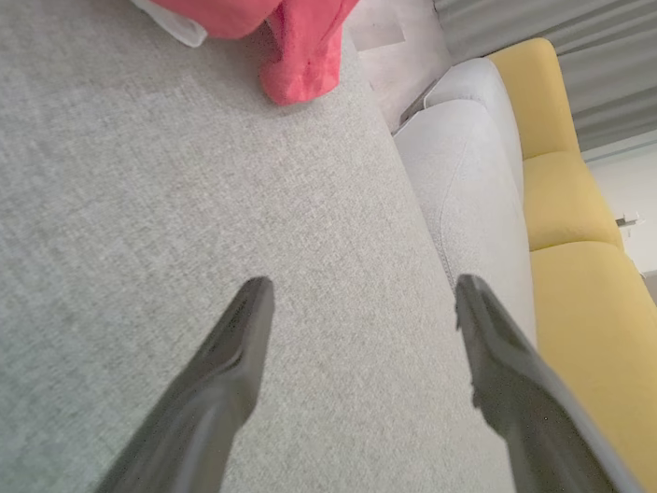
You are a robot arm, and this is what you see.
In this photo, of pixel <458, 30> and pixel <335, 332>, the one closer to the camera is pixel <335, 332>.
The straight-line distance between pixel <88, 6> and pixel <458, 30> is 146.0 in.
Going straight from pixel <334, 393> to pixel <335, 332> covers 1.1 in.
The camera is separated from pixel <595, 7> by 119.2 in.
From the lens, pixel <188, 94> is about 6.6 in away.
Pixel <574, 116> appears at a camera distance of 132.7 in.
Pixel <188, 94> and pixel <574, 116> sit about 152.0 in from each other.
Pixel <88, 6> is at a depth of 5.6 in.
